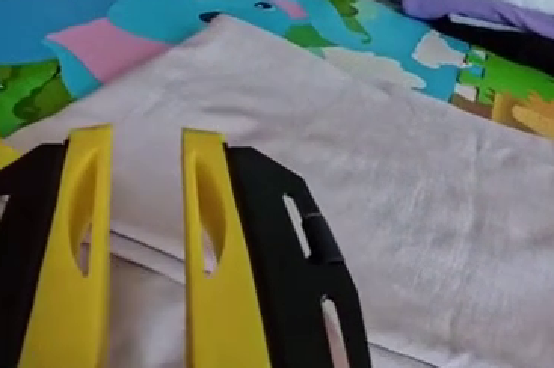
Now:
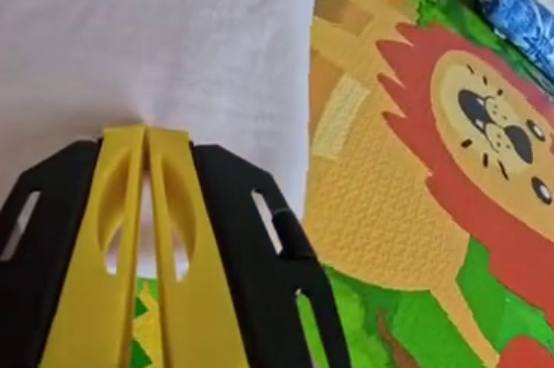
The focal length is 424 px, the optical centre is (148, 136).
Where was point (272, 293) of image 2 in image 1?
on the gripper
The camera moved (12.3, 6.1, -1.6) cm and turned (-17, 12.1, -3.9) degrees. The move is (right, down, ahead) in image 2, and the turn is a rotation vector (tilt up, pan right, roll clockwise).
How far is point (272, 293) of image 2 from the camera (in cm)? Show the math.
Same point in image 1: it moves with the camera, so can't triangulate
Depth ≈ 7.2 cm
